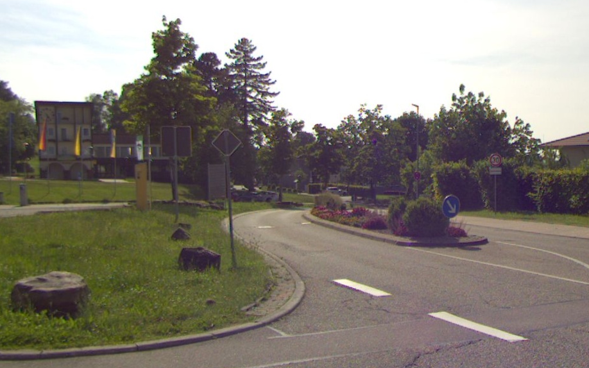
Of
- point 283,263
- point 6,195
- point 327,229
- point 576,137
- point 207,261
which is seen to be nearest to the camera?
point 207,261

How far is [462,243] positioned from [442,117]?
31.7m

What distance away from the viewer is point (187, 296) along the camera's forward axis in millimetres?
7918

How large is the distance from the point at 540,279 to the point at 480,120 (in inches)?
1469

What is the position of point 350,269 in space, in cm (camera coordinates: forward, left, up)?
(1114, -102, -146)

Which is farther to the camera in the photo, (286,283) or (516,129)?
(516,129)

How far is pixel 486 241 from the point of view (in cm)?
1594

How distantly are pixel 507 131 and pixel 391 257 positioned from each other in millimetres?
35821

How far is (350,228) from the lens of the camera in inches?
807

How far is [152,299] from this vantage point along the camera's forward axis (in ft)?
25.0

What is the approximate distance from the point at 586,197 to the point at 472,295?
22.8 m

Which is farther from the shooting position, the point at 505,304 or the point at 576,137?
the point at 576,137

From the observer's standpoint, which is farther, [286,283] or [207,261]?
[207,261]

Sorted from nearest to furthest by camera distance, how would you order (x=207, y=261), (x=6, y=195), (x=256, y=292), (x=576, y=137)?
(x=256, y=292)
(x=207, y=261)
(x=6, y=195)
(x=576, y=137)

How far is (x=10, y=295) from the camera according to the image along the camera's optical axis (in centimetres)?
711

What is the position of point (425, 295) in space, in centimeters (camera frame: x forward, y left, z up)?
(851, -180, -148)

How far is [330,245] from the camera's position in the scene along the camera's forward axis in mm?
15551

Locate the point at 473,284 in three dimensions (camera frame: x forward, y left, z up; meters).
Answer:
(9.49, -2.78, -1.49)

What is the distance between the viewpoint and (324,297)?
8.52 m

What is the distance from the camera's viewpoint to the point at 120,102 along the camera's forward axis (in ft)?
120

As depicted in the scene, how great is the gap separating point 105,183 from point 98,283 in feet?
236

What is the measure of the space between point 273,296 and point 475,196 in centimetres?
3418

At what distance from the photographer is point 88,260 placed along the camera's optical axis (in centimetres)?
1041
